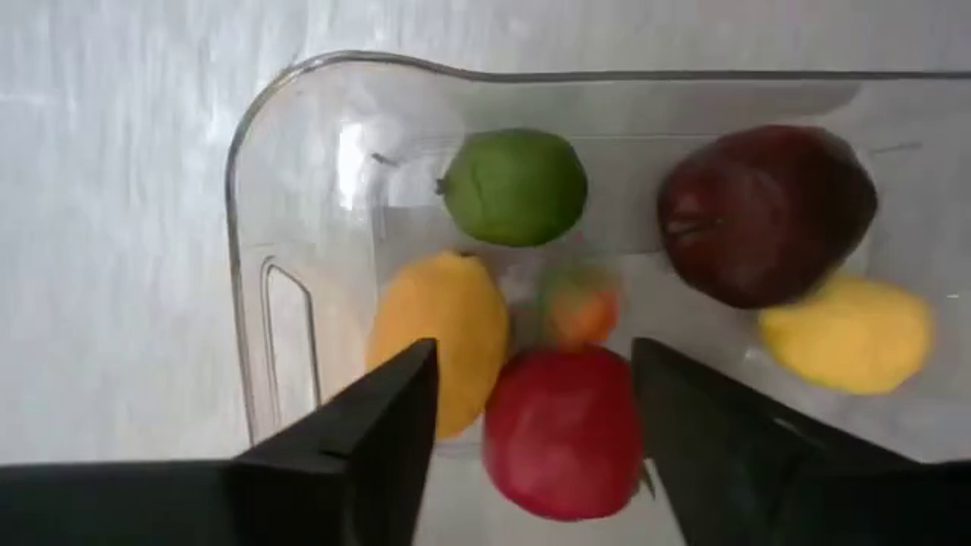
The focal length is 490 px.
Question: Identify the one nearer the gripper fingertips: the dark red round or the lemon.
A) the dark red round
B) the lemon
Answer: A

